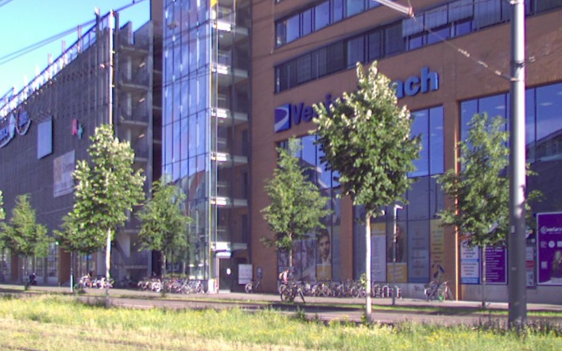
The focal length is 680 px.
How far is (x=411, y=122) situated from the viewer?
17411 mm

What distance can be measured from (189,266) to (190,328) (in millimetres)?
34283

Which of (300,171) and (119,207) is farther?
(300,171)

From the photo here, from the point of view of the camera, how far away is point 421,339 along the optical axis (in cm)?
1442

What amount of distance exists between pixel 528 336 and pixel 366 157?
5397mm

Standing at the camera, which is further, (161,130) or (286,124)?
(161,130)

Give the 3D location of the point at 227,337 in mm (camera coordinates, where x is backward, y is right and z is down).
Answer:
(-15789, -1273, 3706)

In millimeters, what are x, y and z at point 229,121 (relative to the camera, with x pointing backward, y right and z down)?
(-50999, -3871, -3874)

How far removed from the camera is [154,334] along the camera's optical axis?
16798 mm

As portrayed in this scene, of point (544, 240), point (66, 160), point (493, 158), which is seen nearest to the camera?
point (493, 158)

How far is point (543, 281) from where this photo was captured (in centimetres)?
3285

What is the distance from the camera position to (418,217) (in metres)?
38.3

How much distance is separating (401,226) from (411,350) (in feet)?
86.7

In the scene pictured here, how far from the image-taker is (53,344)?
49.2ft

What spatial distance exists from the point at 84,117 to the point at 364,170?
55.0 meters

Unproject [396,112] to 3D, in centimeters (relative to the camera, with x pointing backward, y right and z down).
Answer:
(-1690, 280, -148)

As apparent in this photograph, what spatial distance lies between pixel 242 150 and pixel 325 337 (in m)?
37.8

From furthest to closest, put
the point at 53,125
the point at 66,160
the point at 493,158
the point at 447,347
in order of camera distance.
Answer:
the point at 53,125
the point at 66,160
the point at 493,158
the point at 447,347

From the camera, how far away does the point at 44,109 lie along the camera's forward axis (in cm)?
7582

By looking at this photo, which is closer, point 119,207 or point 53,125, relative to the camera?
point 119,207

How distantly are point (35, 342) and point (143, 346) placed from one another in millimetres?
2470

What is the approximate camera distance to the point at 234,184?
52535mm

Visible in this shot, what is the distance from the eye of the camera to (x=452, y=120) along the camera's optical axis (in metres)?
37.0
